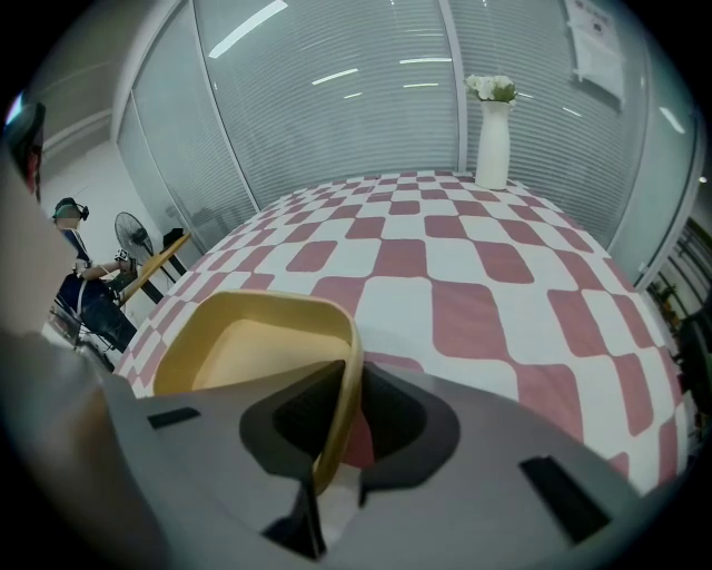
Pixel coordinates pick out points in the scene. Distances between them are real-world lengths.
<question>How far is point x=493, y=161 to point x=230, y=179?</question>
<answer>50.1 in.</answer>
<question>How far is point x=465, y=144 to point x=374, y=349?</question>
<answer>29.6 in.</answer>
<question>How far is point x=417, y=312 to point x=426, y=245?</question>
<answer>4.5 in.</answer>
<question>Checking: how far is point x=379, y=190 from my camera right now?</question>
<answer>18.1 in.</answer>
